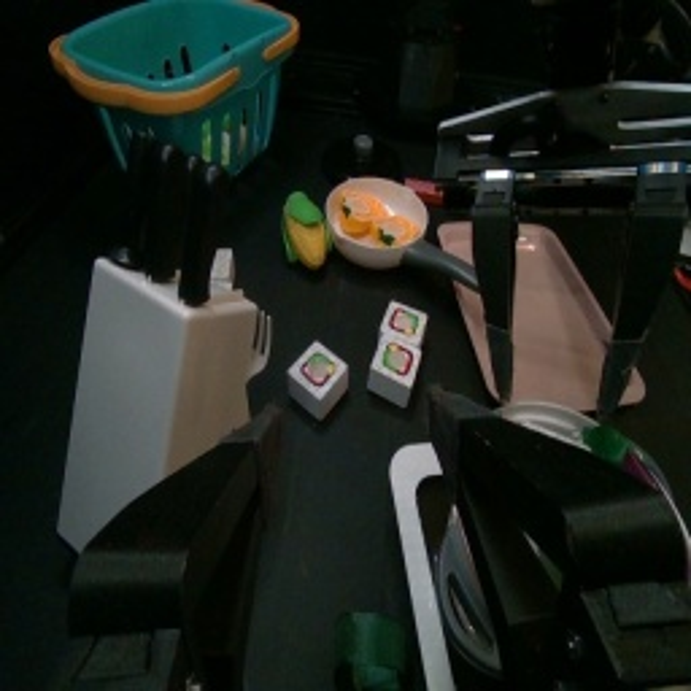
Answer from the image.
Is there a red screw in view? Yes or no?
No
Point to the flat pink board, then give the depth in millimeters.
[533, 298], 488 mm
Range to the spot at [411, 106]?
710 mm
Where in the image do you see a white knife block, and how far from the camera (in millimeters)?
[152, 365], 229 mm
